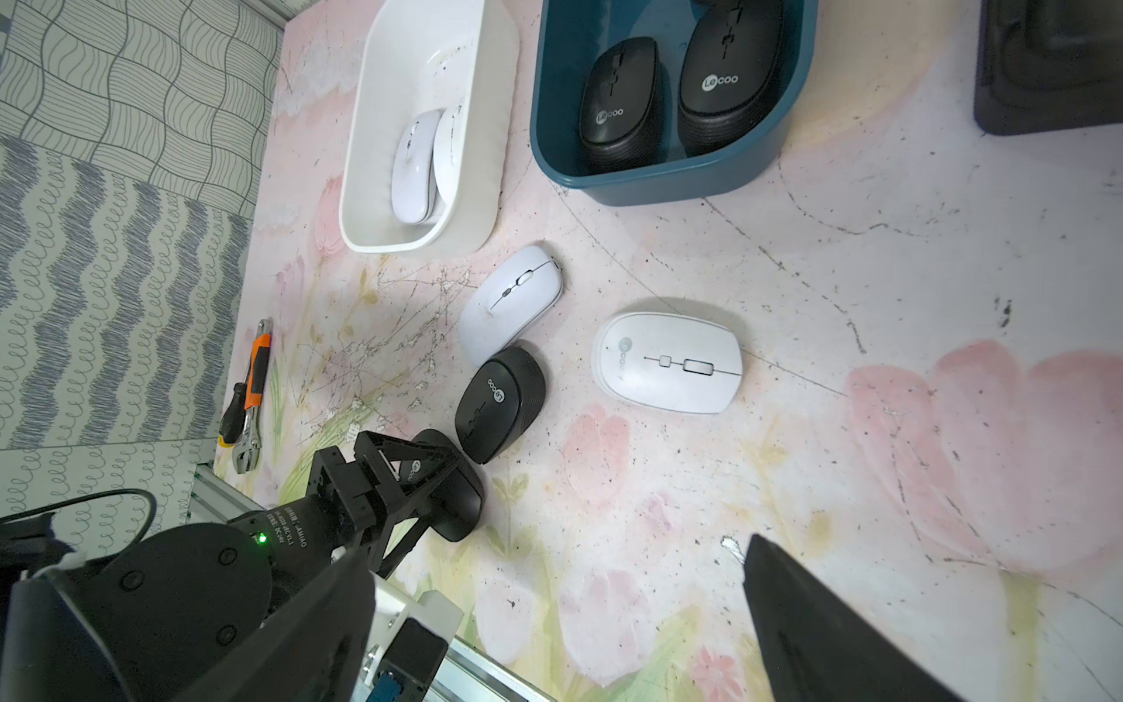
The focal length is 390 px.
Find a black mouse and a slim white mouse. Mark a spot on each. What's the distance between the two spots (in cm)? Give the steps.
Black mouse: pixel (622, 100), depth ≈ 27.3 cm
Slim white mouse: pixel (664, 359), depth ≈ 24.2 cm
Gap in the image plane ≈ 16.7 cm
Depth gap = 27.3 − 24.2 = 3.1 cm
Straight-line distance = √(gap in the image plane² + depth gap²) = √(16.7² + 3.1²) = 17.0 cm
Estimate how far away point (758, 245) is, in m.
0.249
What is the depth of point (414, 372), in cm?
40.2
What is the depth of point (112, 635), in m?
0.140
